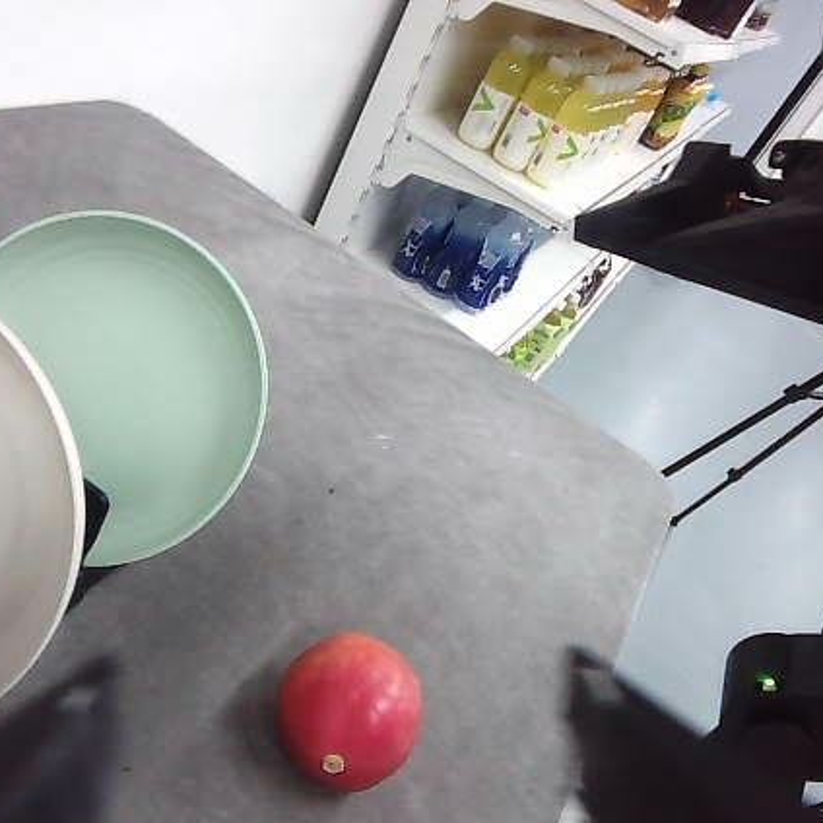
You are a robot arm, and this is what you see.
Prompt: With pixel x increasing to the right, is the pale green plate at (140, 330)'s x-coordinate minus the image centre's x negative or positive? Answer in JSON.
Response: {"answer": "negative"}

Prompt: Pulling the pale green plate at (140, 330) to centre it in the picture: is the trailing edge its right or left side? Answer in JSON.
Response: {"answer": "left"}

